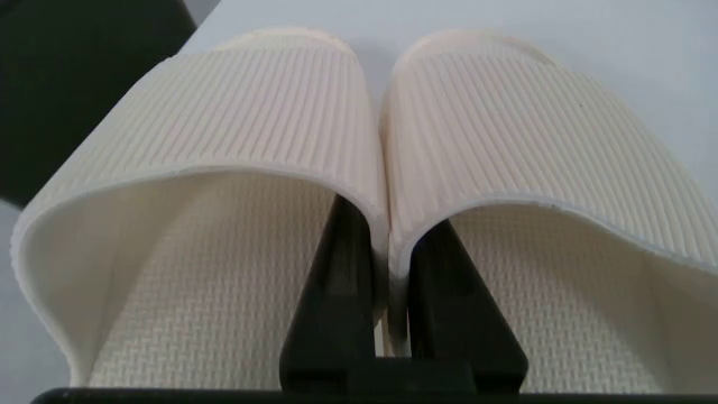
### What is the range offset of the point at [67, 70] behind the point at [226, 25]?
approx. 9.9 centimeters

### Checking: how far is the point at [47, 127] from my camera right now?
approx. 45.6 centimeters

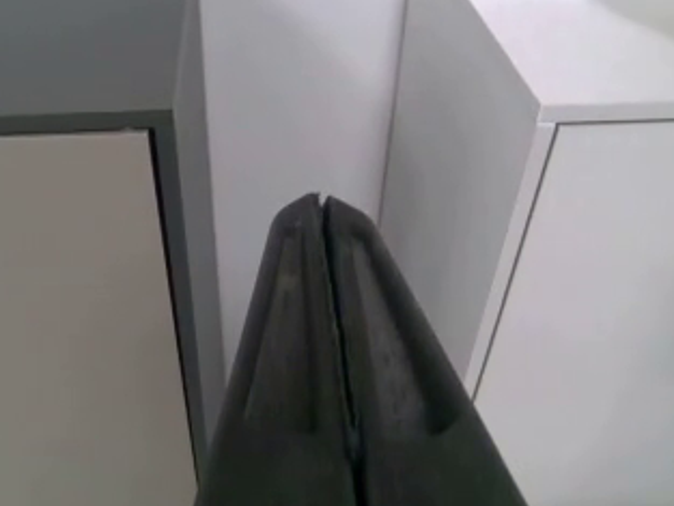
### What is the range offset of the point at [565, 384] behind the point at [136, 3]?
approx. 6.9 centimeters

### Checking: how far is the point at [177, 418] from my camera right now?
approx. 47.3 centimeters

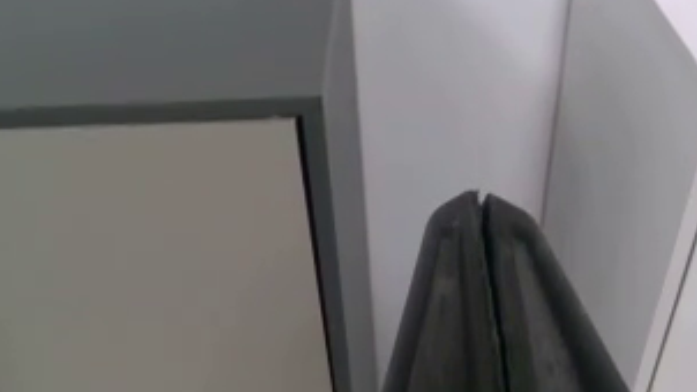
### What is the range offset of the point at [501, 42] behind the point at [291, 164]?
approx. 24.5 centimeters

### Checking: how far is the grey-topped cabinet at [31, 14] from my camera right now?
approx. 43.3 centimeters

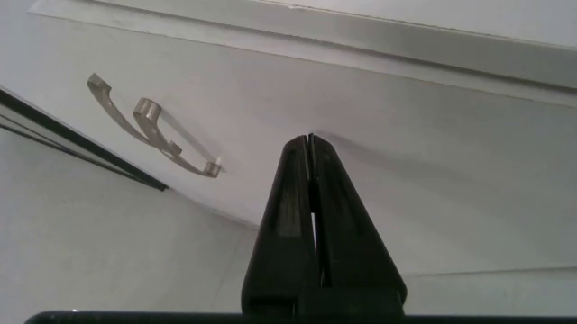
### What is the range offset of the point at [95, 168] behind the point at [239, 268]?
approx. 20.3 centimeters

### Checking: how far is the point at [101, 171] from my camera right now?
approx. 101.1 centimeters

